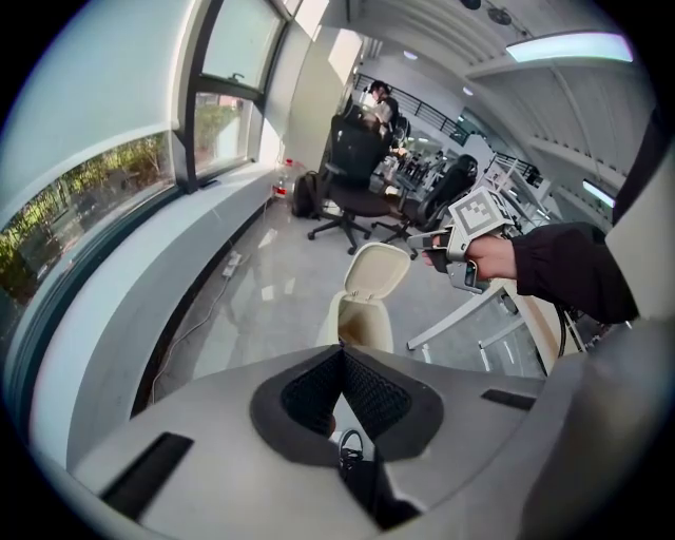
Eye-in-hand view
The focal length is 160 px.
Taking depth into account, what's the distance between the point at [251, 158] and the point at [328, 233] (cm)? Round it.
=> 110cm.
Say whether the point at [251, 158] sits closer to the lens than the point at [464, 277] does.
=> No.
Distance from camera: which is greater, the point at [291, 130] or the point at [207, 201]?
=> The point at [291, 130].
In this image, which is closer: the point at [419, 313] or the point at [328, 233]?
=> The point at [419, 313].
The point at [348, 156] closer than 300cm to the lens?
=> Yes.
The point at [348, 156] is how far from the point at [419, 313] (cm)? Round it.
=> 141cm.
